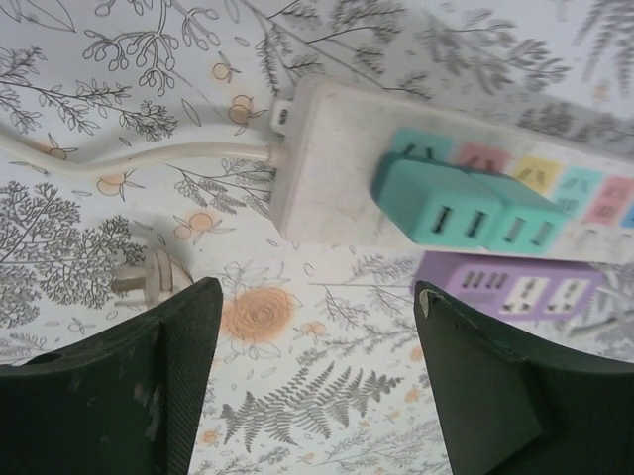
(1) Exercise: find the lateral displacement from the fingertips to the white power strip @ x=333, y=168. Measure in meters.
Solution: right by 0.007 meters
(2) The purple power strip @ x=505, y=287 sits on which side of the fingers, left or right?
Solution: right
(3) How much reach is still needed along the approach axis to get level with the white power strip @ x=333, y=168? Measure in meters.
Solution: 0.060 meters
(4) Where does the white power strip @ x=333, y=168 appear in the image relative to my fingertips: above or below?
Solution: above
